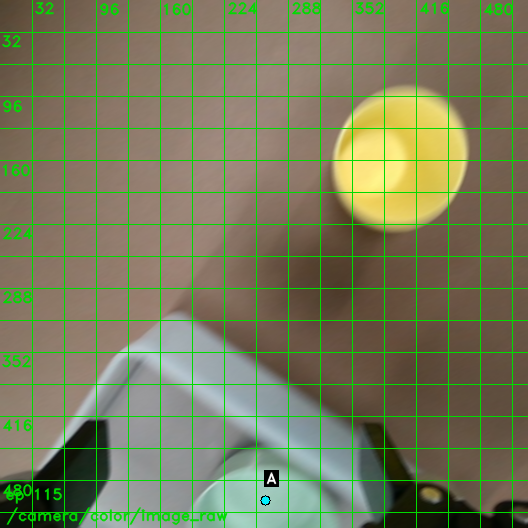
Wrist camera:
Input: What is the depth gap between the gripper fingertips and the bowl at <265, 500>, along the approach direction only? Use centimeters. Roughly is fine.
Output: 22 centimeters
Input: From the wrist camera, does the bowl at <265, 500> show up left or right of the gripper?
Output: right
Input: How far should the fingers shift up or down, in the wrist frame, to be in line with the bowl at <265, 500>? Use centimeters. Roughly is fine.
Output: 18 centimeters down
